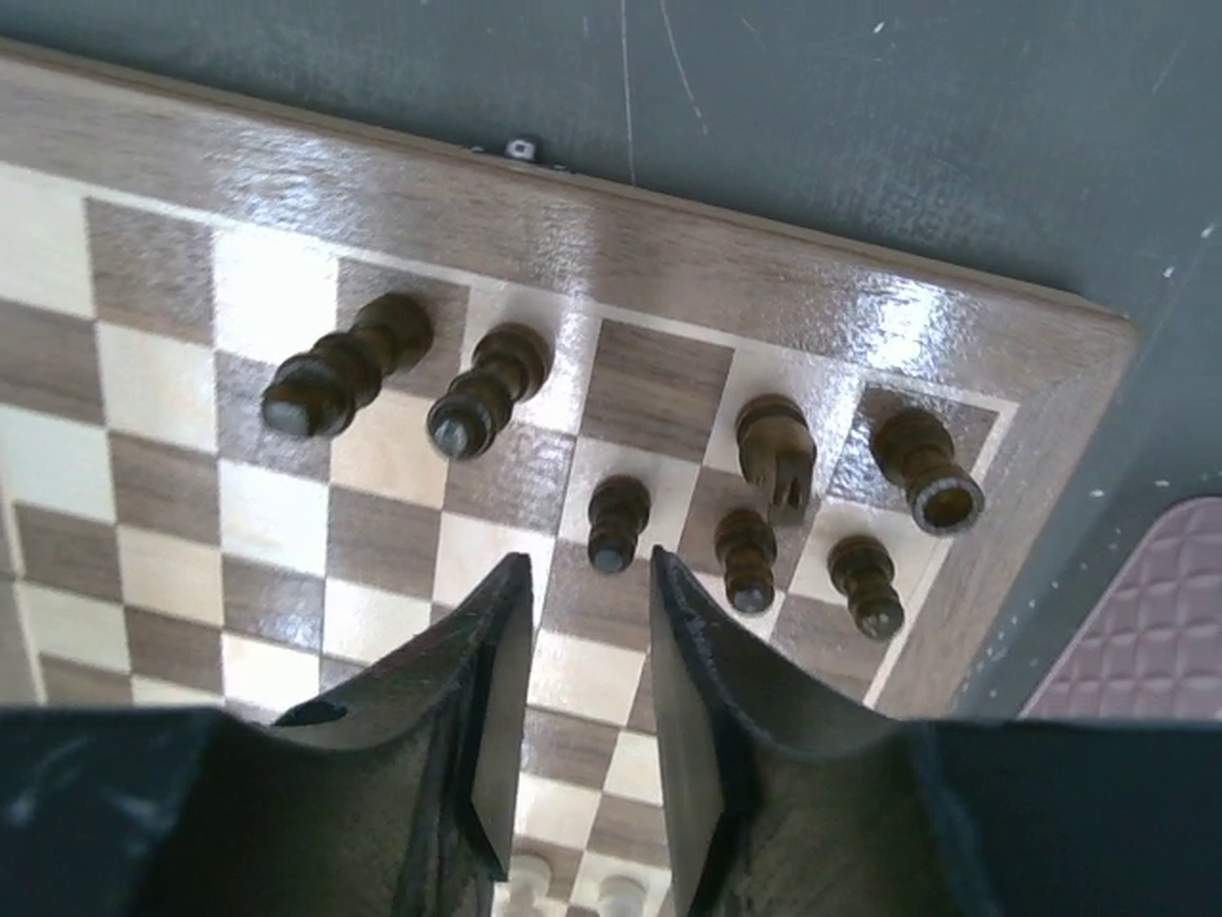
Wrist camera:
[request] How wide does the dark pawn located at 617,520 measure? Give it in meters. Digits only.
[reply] 0.014
